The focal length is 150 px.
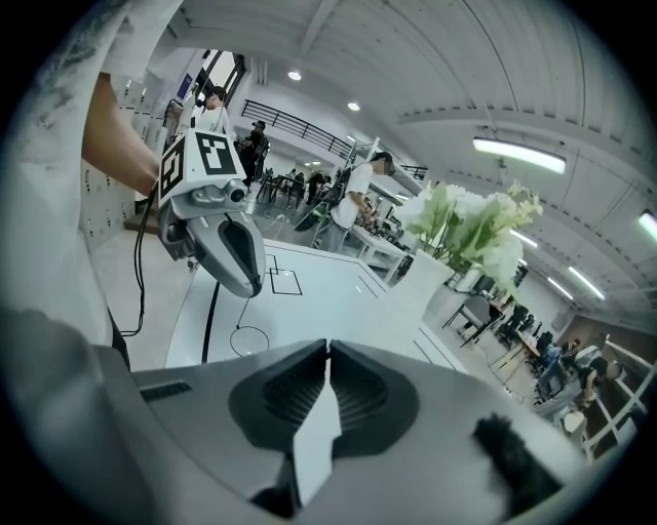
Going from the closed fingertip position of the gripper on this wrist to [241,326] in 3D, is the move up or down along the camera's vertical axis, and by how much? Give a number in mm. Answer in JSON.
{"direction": "down", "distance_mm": 46}

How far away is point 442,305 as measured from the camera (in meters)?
3.16

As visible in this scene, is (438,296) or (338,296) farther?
(438,296)

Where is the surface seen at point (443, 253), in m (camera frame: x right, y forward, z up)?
(0.143, 0.172, 0.012)

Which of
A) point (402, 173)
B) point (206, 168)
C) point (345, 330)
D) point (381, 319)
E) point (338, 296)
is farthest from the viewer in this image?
point (402, 173)

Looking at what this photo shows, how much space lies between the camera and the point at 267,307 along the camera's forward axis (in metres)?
0.27

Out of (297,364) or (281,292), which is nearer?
(297,364)

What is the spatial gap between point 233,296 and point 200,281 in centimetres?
7.4

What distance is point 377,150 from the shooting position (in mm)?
1797

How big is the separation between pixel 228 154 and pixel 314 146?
20.133 ft

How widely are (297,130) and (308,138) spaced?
1.641 ft

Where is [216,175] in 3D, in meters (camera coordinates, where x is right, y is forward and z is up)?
(-0.123, 0.127, 0.092)

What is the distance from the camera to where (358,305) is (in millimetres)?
396

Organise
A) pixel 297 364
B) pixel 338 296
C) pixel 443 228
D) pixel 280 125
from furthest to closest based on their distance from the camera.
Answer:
pixel 280 125, pixel 338 296, pixel 443 228, pixel 297 364

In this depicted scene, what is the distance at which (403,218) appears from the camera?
0.22 metres

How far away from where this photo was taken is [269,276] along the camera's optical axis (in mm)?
347

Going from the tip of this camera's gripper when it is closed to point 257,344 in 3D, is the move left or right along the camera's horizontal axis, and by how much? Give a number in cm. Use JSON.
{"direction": "left", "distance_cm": 10.3}

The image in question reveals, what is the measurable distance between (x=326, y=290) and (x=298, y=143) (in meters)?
6.11

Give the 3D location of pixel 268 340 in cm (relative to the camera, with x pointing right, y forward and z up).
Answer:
(-9.7, 21.0, -11.9)

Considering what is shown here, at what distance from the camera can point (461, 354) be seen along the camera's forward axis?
1.73 metres

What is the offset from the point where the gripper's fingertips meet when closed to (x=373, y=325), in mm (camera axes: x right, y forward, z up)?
(66, 103, -38)

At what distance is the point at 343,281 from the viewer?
479mm

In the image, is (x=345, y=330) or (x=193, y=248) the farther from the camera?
(x=345, y=330)

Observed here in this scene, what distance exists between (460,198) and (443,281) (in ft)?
0.35

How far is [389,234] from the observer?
114.69 inches

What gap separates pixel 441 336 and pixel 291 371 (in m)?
2.83

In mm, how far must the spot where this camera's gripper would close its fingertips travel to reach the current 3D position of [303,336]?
161
